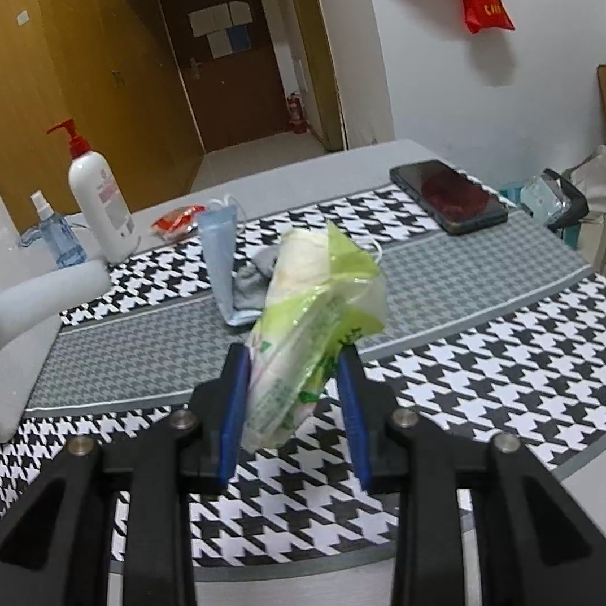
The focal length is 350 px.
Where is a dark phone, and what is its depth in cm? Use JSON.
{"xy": [456, 202], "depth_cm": 33.3}
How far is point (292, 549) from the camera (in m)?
0.130
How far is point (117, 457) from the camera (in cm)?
6.8
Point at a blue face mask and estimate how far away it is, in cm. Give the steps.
Pixel: (217, 225)
Opposite edges: (215, 208), (242, 326)
Size in the image = sqrt((242 - 215)^2 + (326 - 208)^2) = 121 px
True size: about 9.4 cm
Distance from the camera = focal length * true size / size in the image = 350 * 9.4 / 121 = 27.2 cm
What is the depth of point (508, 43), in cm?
105.6
